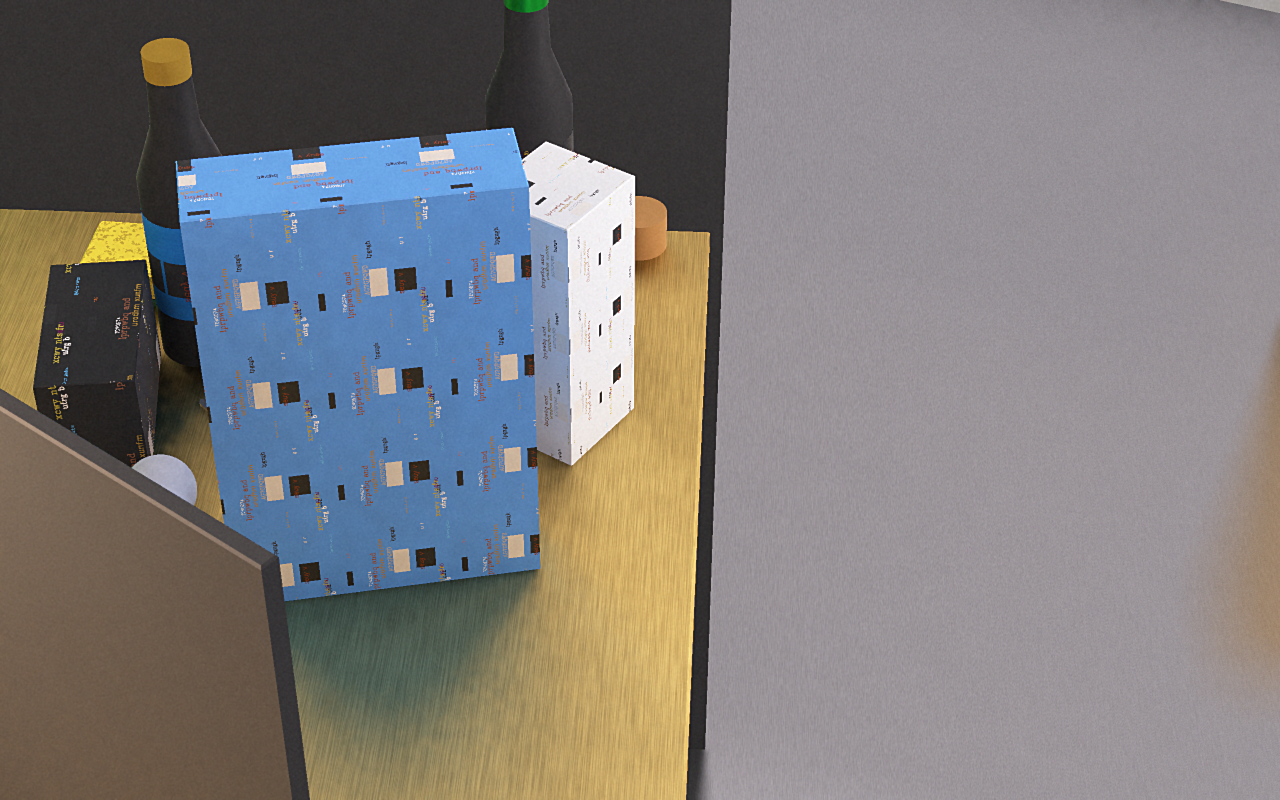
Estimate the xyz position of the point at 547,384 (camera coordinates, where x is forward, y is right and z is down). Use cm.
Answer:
(147.5, -5.9, -1.0)

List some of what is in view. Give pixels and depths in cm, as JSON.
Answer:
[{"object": "box", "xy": [369, 356], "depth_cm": 130.2}]

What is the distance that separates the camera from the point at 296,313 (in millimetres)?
1274

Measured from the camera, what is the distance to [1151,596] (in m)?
2.754

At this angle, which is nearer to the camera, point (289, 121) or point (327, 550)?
point (327, 550)

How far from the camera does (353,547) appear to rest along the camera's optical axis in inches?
54.75

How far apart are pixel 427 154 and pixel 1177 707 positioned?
160.0 centimetres

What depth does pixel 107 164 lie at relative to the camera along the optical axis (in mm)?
2103

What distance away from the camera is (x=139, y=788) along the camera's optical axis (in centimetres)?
89.8

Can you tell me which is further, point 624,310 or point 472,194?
point 624,310

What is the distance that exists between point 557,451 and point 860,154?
204.5 centimetres

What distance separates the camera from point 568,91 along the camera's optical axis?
158.4 centimetres

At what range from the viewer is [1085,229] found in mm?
3329

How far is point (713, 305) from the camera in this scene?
2172mm

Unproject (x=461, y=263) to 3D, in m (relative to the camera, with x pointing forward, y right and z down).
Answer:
(1.274, -0.098, -0.075)

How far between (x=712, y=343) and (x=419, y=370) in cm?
90.7

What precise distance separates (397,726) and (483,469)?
0.519 ft

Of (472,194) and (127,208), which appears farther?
(127,208)
